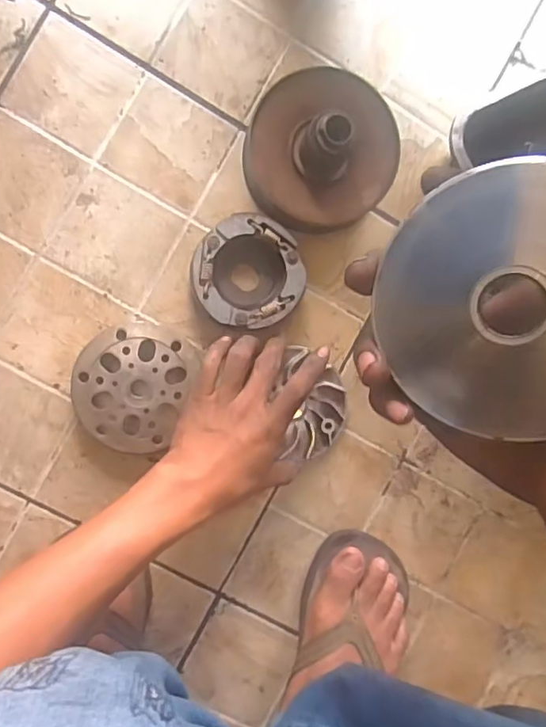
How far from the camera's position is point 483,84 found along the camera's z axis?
576mm

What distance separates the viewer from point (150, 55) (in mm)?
520

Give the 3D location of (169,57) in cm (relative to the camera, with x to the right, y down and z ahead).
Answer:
(-9.8, -28.8, 52.3)

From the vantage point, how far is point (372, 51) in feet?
1.819

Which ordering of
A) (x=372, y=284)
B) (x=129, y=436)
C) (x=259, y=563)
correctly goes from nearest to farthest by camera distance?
1. (x=372, y=284)
2. (x=129, y=436)
3. (x=259, y=563)

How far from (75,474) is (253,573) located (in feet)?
0.647

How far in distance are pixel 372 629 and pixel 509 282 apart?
0.422 metres

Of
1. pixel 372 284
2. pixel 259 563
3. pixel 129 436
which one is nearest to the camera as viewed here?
pixel 372 284

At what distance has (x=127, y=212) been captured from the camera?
517mm

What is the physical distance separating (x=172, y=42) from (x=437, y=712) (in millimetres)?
571

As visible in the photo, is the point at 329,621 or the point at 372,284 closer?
the point at 372,284

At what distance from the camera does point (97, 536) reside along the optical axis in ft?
1.279

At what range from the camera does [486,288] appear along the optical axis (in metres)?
0.211

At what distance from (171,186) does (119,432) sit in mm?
235

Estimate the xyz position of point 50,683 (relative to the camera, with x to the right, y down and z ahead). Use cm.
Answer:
(-7.1, 10.2, 17.4)

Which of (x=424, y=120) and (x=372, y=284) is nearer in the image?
(x=372, y=284)

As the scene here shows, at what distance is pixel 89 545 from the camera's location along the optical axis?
0.384 meters

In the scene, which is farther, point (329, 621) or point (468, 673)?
point (468, 673)

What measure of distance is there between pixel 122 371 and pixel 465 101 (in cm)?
43.0

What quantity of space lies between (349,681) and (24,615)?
0.743ft

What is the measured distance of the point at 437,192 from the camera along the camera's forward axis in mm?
220

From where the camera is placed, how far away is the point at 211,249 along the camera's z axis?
0.505m

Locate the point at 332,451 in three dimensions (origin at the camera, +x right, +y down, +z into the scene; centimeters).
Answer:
(5.9, 8.7, 56.0)
